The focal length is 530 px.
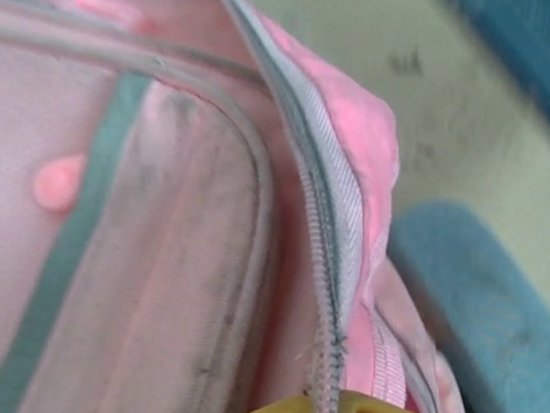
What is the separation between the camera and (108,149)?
0.220 metres

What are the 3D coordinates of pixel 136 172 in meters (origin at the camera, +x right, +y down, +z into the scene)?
(-0.055, -0.014, 0.217)

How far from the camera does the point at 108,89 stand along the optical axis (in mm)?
230

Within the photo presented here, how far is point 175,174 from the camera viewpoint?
0.704ft

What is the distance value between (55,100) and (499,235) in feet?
0.877

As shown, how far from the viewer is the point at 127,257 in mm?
205

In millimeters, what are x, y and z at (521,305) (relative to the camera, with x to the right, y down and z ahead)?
(130, 52, 267)

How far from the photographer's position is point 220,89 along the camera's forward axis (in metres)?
0.226

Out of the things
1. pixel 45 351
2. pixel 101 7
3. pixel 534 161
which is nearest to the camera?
pixel 45 351

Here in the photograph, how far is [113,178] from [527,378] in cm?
21.4

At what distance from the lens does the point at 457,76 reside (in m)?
0.394

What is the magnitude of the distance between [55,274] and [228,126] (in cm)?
8.7

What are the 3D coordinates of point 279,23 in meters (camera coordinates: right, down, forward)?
(0.004, -0.126, 0.367)

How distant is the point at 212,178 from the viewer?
0.690 ft

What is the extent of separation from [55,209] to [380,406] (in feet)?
0.551

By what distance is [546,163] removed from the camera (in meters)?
0.376

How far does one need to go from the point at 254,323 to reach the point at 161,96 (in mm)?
105

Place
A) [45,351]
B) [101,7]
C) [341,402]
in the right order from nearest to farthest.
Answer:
[341,402] < [45,351] < [101,7]

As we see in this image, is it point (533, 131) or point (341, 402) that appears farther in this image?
point (533, 131)

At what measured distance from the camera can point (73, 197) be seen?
0.213 m

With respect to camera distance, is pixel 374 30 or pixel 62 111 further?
pixel 374 30

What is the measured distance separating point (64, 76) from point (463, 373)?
22.8 cm
